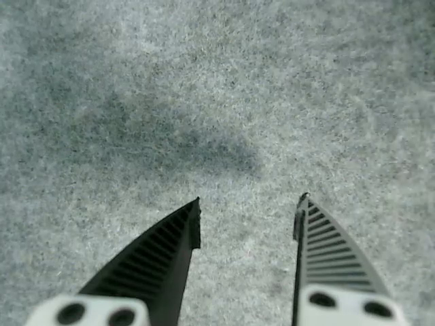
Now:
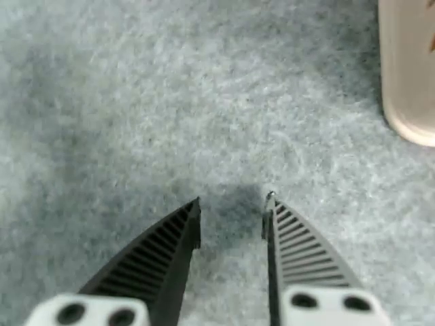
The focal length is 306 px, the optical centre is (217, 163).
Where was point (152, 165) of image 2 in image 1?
[231, 107]
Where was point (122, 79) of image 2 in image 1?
[212, 14]
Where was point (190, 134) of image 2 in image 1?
[272, 83]
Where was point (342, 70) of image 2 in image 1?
[429, 48]
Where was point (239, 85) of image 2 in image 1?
[329, 43]
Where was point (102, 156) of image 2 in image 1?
[183, 90]
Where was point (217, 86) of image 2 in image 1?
[307, 40]
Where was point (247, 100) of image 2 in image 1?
[333, 59]
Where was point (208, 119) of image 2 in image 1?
[292, 72]
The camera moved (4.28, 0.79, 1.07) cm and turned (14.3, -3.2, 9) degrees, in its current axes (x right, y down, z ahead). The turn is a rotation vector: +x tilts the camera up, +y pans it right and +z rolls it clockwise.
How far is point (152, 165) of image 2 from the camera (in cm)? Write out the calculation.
Match in image 1: (231, 107)
Lens distortion: small
Corrected for the turn = (231, 107) rotated by (-14.3, 3.2, -9) degrees = (245, 181)
Disparity in x = 245 - 152 = 93 px
Pixels from centre = 245 - 217 = 28 px
Depth = (focal length · move right - pixels from centre · move ahead) / disparity = (306 · 4.28 - 28 · 1.07) / 93 = (1309.68 - 29.96) / 93 = 1279.72 / 93 = 13.8 cm
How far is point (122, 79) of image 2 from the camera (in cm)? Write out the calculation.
Match in image 1: (212, 14)
Lens distortion: small
Corrected for the turn = (212, 14) rotated by (-14.3, 3.2, -9) degrees = (213, 101)
Disparity in x = 213 - 122 = 91 px
Pixels from centre = 213 - 217 = -4 px
Depth = (focal length · move right - pixels from centre · move ahead) / disparity = (306 · 4.28 - (-4) · 1.07) / 91 = (1309.68 - (-4.28)) / 91 = 1313.96 / 91 = 14.4 cm
